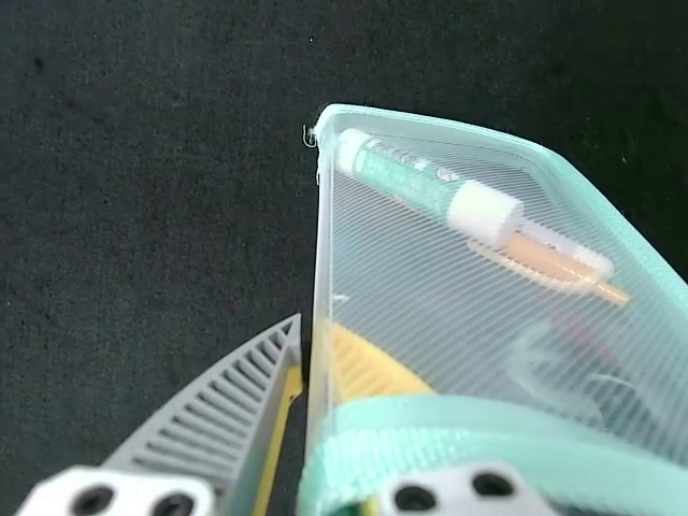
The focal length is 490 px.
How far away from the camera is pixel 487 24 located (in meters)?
0.231

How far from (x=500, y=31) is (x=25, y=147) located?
234 mm

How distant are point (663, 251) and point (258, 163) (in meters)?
0.210

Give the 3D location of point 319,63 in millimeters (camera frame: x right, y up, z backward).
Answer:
(-6, 89, -233)

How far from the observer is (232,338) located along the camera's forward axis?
25.5cm

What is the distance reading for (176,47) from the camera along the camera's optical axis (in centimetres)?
23.1

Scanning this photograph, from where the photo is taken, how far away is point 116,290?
0.821 feet

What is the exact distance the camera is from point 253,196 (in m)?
0.243

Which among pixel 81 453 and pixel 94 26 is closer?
pixel 94 26

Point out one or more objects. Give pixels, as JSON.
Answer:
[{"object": "green-and-white tube", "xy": [414, 182]}, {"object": "green strap", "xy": [462, 429]}, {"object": "orange stick", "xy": [554, 268]}, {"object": "pouch", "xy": [429, 289]}]

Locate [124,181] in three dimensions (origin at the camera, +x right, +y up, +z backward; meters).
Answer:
(-0.102, 0.034, -0.241)

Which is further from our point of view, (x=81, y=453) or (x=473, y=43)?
(x=81, y=453)

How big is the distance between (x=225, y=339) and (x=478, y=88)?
0.584 feet

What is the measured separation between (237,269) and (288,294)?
0.096 ft

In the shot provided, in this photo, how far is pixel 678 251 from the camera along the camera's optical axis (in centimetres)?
25.0

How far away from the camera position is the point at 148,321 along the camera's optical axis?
253 millimetres

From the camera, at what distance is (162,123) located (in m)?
0.237
